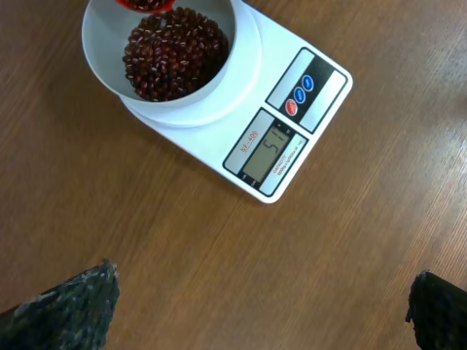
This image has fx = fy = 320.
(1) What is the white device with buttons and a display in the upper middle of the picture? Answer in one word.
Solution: Scale
(2) Give me the side offset to the bowl at (103, 67), measured from the fingertips. Answer in mm.
Solution: 132 millimeters left
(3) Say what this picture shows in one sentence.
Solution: It shows a white bowl of dark red beans resting on a digital kitchen scale on a brown wooden surface.
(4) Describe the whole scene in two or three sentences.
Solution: A white digital kitchen scale sits on a brown wooden surface, with a white bowl of small dark red beans on top of it. Part of a red object reaches into the bowl at the top edge of the picture. The dark tips of the gripper show at the lower left and lower right.
